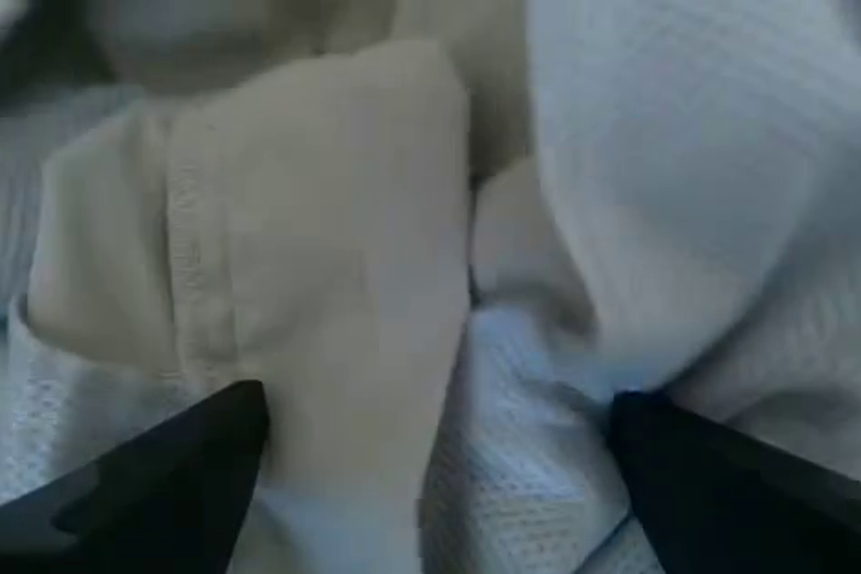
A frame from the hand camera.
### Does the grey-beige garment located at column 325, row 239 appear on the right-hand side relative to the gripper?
No.

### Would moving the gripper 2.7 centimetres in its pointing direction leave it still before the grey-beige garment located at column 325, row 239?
No.

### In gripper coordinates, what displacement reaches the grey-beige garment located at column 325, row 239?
Left 2.0 centimetres / up 3.3 centimetres / forward 1.1 centimetres.

